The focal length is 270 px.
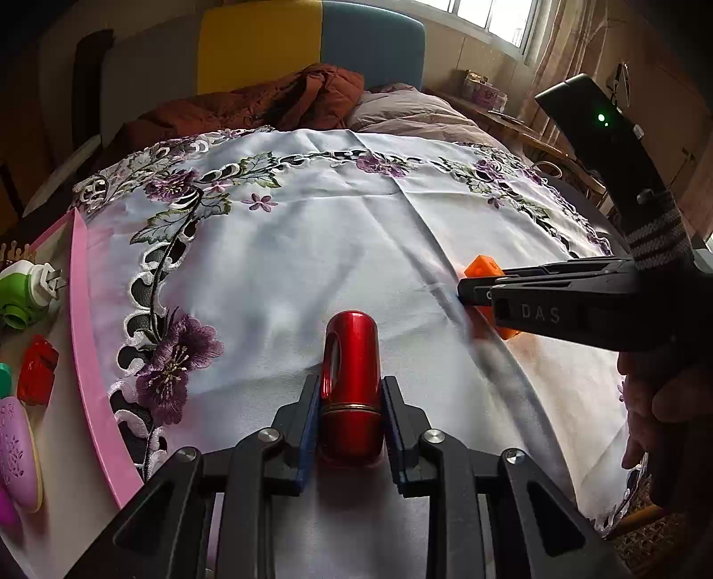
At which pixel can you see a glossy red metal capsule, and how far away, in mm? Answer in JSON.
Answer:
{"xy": [352, 352], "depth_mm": 115}

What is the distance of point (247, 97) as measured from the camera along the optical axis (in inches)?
19.09

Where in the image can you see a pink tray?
(85,334)

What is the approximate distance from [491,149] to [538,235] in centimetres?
33.3

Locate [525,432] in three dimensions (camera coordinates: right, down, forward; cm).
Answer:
(9.9, 6.9, 12.1)

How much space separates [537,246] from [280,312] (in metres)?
0.279

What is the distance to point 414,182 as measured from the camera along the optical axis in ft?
0.887

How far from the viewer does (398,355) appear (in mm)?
143

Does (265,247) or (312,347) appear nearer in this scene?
(312,347)

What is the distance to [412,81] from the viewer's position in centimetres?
69.1

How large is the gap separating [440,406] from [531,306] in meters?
0.068

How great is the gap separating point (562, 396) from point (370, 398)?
14.4 centimetres

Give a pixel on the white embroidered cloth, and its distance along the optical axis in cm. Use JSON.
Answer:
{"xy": [312, 232], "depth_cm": 19.2}

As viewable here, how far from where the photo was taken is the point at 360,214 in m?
0.216

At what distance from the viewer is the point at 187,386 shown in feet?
0.364

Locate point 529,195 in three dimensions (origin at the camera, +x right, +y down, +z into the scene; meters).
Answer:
(0.284, -0.185, 0.340)

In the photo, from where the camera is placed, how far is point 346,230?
0.656 ft

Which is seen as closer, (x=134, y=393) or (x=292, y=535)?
(x=292, y=535)

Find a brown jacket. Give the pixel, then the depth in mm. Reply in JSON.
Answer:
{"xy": [285, 103], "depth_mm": 472}

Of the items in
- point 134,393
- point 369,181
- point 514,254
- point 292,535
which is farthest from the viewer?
point 369,181

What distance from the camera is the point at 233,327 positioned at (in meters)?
0.136
